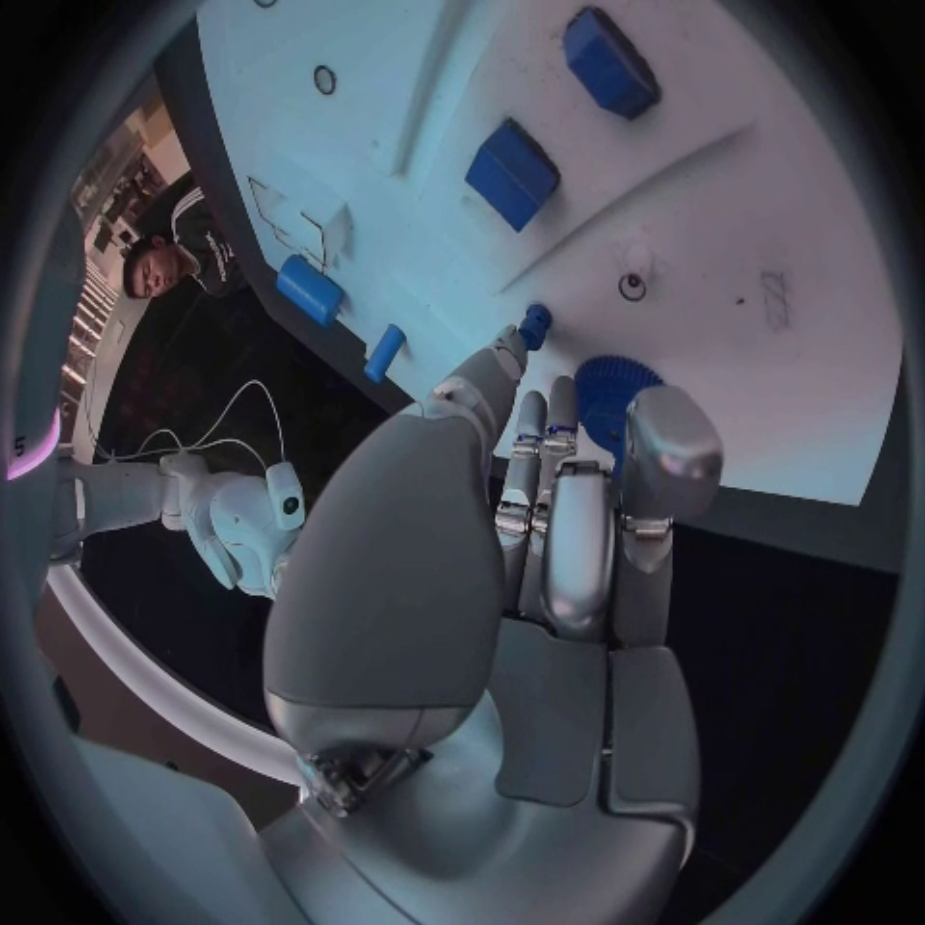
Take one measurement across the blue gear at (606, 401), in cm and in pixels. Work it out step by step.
Physical size ≈ 4.1 cm
Edges: (589, 434), (629, 359)
Size in pixels = sqrt((629 - 589)^2 + (434 - 359)^2) = 85 px
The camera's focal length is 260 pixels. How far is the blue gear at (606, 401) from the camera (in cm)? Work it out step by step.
Distance = focal length * physical size / size in pixels = 260 * 4.1 / 85 = 12.5 cm
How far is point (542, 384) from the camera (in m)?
0.167
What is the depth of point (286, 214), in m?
0.117
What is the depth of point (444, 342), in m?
0.188
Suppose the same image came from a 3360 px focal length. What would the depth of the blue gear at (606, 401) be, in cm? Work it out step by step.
Distance = focal length * physical size / size in pixels = 3360 * 4.1 / 85 = 162.1 cm
